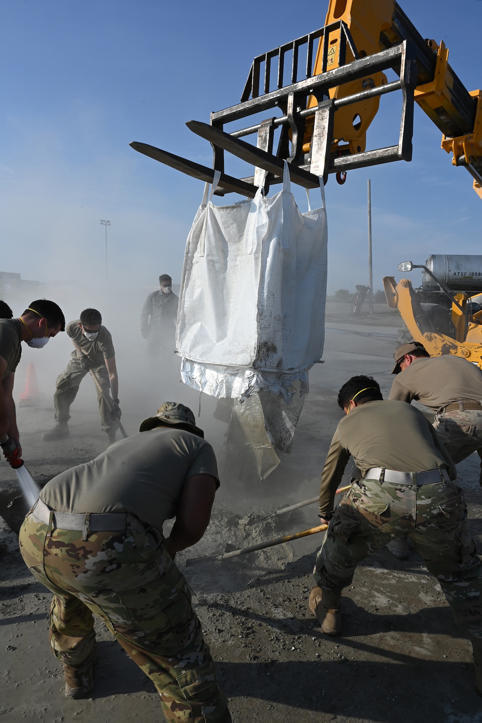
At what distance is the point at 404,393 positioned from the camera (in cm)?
342

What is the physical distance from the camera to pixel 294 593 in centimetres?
279

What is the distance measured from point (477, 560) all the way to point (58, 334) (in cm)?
1458

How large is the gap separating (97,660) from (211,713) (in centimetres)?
92

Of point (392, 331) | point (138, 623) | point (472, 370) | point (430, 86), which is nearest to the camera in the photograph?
point (138, 623)

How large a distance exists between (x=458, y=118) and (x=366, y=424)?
4.47 m

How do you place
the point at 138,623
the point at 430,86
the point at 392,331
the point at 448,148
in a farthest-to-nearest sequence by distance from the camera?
1. the point at 392,331
2. the point at 448,148
3. the point at 430,86
4. the point at 138,623

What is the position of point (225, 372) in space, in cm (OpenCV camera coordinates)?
(-11, 7, 285)

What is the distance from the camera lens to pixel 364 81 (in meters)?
3.05

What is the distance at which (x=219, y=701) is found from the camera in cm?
162

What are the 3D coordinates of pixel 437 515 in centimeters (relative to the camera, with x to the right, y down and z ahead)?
(97, 76, 206)

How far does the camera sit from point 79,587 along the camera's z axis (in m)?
1.57

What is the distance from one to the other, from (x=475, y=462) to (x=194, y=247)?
13.9 feet

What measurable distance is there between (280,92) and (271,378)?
181 centimetres

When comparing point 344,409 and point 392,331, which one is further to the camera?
point 392,331

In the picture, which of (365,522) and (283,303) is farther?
(283,303)

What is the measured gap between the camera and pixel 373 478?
7.26 feet

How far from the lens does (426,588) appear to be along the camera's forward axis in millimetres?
2829

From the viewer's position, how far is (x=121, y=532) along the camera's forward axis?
1550mm

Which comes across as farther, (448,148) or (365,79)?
(448,148)

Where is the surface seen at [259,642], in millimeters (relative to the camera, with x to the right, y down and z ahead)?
(106, 1594, 2378)

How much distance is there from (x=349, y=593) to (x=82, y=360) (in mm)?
4302

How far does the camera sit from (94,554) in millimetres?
1526
